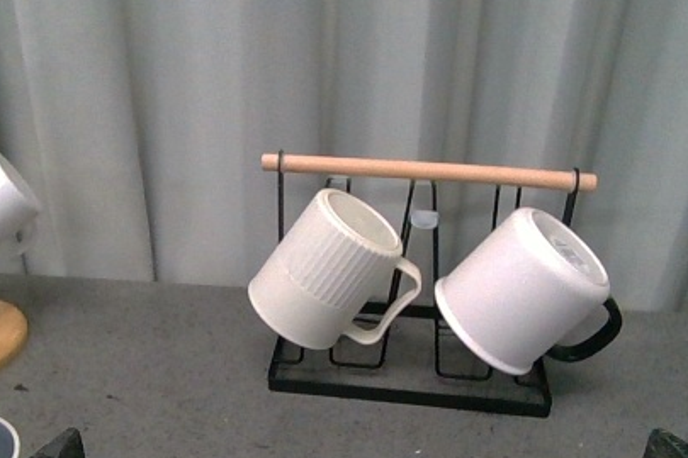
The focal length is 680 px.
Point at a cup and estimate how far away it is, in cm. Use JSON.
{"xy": [340, 251], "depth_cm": 46.6}
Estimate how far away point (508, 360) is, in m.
0.476
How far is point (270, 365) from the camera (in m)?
0.565
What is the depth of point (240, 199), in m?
0.650
